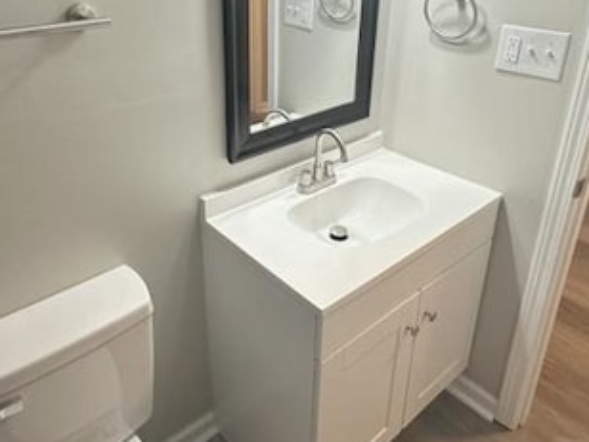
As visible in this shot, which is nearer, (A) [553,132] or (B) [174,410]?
(A) [553,132]

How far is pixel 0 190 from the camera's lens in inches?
39.2

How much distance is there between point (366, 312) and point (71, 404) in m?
0.68

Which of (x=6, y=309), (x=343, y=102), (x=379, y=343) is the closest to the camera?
(x=6, y=309)

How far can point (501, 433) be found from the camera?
1.90m

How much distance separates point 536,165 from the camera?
57.7 inches

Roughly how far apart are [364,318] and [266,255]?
0.89 feet

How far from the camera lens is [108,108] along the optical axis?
107cm

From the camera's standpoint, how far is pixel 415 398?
5.53 ft

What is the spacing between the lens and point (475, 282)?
168cm

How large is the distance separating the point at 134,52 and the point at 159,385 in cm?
100

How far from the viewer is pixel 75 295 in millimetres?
1193

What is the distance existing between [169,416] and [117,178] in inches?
33.6

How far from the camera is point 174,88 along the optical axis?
117cm

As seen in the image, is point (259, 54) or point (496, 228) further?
point (496, 228)

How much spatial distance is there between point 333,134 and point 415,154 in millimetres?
396

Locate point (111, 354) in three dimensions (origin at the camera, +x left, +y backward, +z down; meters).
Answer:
(0.42, -1.18, 0.29)

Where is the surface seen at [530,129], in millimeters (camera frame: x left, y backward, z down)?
(-659, -1431, -272)

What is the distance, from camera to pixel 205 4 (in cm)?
112

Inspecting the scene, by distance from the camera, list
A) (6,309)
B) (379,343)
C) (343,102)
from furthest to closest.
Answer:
1. (343,102)
2. (379,343)
3. (6,309)

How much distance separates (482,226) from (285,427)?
786 millimetres

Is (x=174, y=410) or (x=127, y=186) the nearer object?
(x=127, y=186)

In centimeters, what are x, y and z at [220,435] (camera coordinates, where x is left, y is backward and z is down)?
(25, -181, 68)
